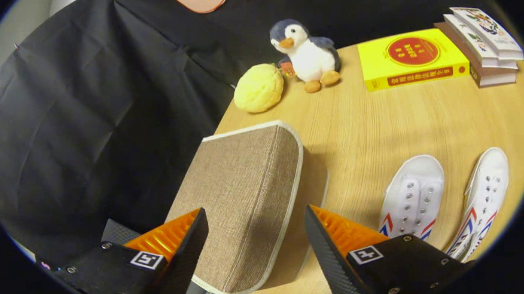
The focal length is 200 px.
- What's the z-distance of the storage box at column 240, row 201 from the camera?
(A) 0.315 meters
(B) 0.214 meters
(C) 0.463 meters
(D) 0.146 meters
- (B)
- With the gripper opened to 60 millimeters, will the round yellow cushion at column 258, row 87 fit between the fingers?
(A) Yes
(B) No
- (B)
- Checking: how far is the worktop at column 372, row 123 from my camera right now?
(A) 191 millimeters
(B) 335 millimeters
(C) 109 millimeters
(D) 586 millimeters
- (B)
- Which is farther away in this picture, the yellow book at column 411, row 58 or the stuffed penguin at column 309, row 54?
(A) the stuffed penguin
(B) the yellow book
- (A)
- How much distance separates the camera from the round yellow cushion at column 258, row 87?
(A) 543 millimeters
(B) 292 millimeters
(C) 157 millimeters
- (A)
